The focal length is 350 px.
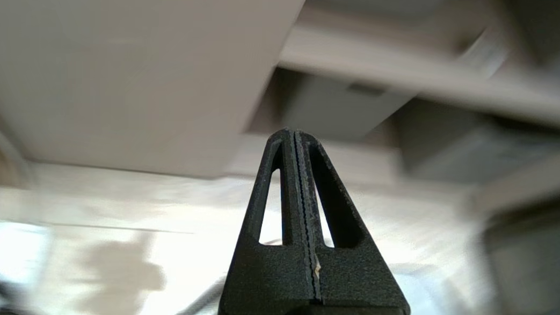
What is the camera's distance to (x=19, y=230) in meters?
0.68

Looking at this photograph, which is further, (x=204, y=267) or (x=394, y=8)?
(x=204, y=267)

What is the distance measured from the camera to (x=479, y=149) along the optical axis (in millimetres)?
797

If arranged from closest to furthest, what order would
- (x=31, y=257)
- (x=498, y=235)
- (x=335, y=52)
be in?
(x=335, y=52), (x=31, y=257), (x=498, y=235)

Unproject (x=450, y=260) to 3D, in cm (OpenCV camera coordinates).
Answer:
(46.6, 28.5, 98.2)

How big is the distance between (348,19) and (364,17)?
35 mm

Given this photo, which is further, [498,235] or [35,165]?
[498,235]

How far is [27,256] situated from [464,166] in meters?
1.00

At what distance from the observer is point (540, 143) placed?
79.4cm

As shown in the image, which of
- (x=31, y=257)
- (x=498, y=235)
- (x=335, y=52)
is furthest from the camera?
(x=498, y=235)

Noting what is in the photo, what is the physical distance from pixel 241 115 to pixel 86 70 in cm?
24.7

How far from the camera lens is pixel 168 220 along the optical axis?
0.79 metres

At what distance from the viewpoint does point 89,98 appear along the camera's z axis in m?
0.54

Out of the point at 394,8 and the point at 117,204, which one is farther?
the point at 117,204

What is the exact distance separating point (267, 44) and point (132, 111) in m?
0.28

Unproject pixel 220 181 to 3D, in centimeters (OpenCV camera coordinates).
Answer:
(-15.1, 5.9, 86.9)

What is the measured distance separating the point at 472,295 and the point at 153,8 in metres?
1.03

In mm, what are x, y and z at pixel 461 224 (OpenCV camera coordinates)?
(530, 196, 1047)

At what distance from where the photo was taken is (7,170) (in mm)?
687

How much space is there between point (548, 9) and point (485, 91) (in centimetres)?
21.2

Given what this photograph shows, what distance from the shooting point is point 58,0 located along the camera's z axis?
36.6 cm

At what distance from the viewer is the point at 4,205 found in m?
0.71

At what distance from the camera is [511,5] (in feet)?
2.37
